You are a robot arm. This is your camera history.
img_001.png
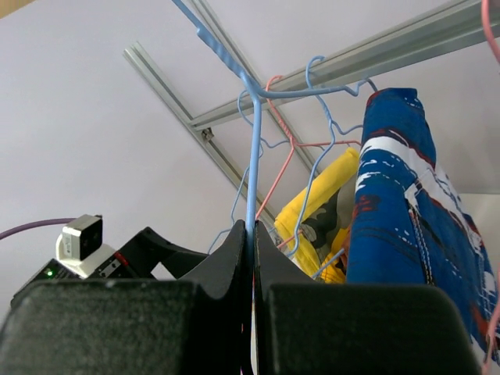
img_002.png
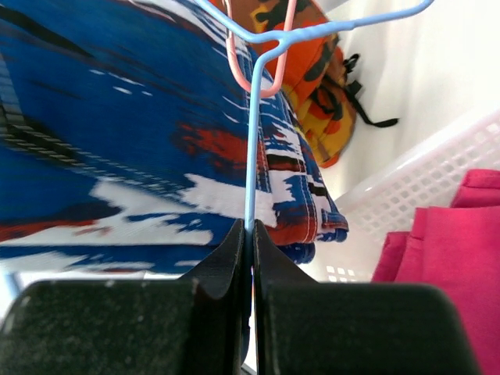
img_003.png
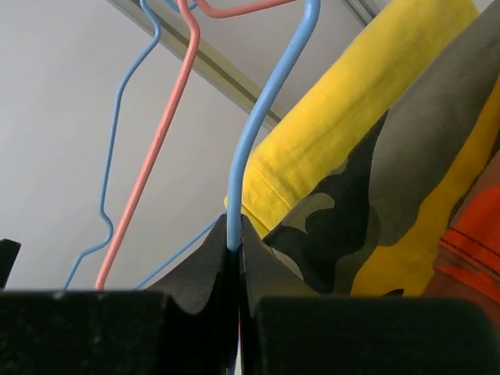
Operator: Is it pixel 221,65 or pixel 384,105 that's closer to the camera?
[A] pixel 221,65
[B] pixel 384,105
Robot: B
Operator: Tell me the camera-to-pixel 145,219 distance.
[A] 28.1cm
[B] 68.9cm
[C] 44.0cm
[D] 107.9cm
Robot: B
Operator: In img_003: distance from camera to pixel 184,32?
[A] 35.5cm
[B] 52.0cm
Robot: B
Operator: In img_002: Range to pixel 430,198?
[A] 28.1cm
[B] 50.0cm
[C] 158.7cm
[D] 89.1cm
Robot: A
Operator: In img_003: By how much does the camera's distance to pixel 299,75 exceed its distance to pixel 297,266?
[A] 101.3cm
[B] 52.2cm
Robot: B
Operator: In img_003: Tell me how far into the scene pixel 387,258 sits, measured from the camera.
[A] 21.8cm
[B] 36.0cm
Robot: A
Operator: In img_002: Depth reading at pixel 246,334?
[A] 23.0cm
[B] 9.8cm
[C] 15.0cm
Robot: B
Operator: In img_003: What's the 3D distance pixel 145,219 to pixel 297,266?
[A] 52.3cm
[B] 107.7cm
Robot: A
